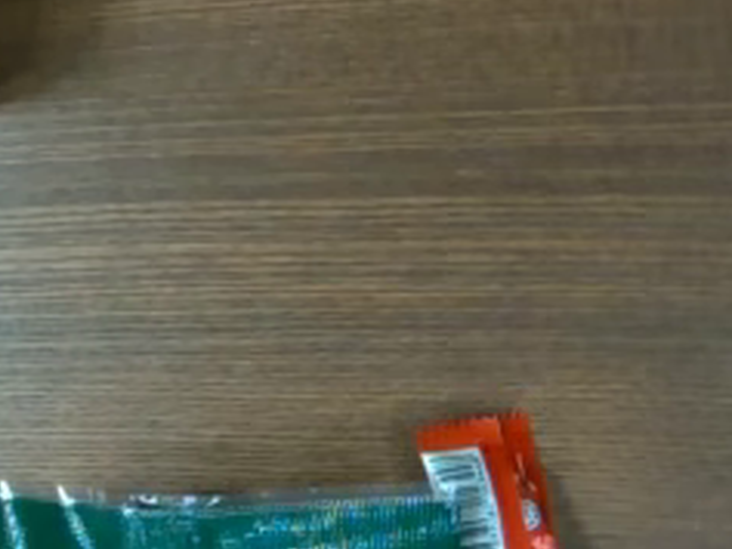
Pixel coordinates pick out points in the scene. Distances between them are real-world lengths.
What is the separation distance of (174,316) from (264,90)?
0.07m

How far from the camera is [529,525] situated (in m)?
0.27

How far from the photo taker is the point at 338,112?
0.29 meters

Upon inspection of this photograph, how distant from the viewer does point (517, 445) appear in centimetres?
28.2

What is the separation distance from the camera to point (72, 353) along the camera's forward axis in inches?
11.47

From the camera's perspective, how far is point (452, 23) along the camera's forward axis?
0.29 metres

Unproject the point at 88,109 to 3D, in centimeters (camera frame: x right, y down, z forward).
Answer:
(-8.5, -5.0, 29.5)

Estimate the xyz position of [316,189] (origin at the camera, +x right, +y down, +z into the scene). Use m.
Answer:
(-0.015, -0.025, 0.293)

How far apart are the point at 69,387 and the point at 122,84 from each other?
0.303ft

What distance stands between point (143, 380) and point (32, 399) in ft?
0.11

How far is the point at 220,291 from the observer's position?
292 mm

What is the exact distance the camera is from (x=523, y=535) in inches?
10.60

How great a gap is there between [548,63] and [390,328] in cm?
8.9

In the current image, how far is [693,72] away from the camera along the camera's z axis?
29.4 cm

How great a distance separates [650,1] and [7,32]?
191mm

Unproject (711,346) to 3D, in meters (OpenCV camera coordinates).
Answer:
(0.094, 0.020, 0.290)

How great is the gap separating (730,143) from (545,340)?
7.6 centimetres

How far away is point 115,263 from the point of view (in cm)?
29.3
